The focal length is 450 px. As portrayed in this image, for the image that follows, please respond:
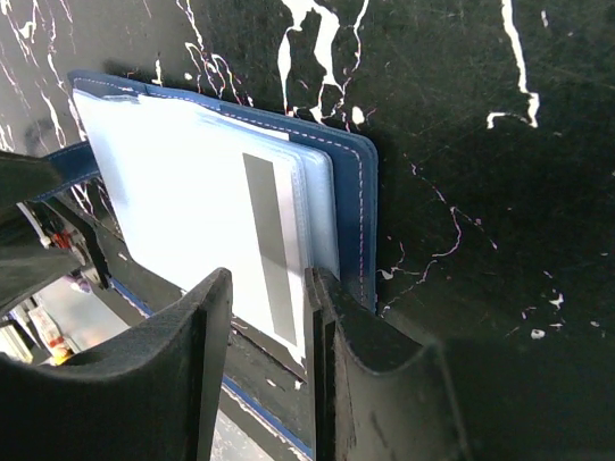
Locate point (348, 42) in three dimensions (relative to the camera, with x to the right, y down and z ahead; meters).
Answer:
(0.010, -0.046, 0.108)

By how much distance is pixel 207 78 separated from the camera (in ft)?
0.492

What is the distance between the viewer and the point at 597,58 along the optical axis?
0.256 feet

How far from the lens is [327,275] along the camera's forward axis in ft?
0.437

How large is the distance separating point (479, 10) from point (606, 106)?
2.9cm

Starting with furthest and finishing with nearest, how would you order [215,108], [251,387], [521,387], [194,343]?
1. [251,387]
2. [215,108]
3. [194,343]
4. [521,387]

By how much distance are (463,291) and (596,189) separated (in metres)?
0.045

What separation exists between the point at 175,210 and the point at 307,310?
78 millimetres

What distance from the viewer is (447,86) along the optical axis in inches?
3.85

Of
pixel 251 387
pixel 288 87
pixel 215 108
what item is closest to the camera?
pixel 288 87

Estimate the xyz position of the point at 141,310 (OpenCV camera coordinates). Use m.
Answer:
(-0.131, 0.063, 0.347)

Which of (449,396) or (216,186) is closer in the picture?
(449,396)

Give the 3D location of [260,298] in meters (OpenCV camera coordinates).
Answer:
(-0.019, 0.027, 0.177)

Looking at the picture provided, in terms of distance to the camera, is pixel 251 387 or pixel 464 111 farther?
pixel 251 387

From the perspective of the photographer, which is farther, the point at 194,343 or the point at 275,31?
the point at 275,31

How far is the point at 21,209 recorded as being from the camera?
37.5 cm

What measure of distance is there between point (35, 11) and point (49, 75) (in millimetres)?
36

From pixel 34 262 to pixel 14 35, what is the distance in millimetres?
153

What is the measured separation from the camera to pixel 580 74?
0.265 ft

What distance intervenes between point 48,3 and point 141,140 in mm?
93

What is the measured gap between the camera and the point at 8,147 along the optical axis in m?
0.374

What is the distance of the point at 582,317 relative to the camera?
4.14 inches

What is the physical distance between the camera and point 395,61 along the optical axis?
4.05 inches
